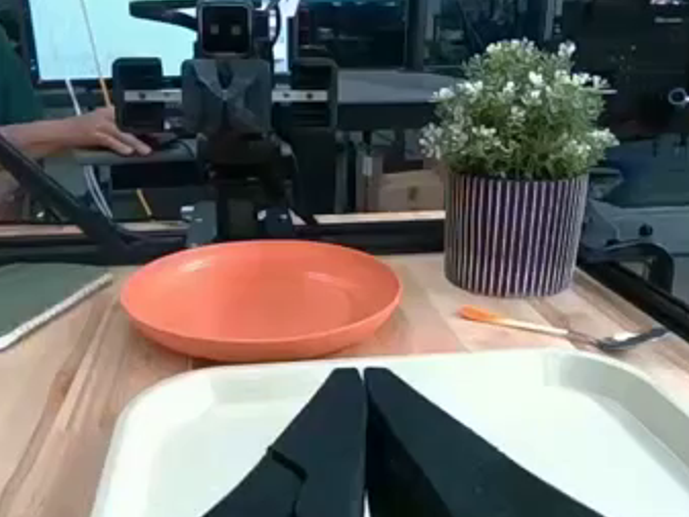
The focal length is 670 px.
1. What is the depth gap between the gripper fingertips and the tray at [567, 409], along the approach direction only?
316 mm
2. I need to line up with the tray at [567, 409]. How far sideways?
right 179 mm
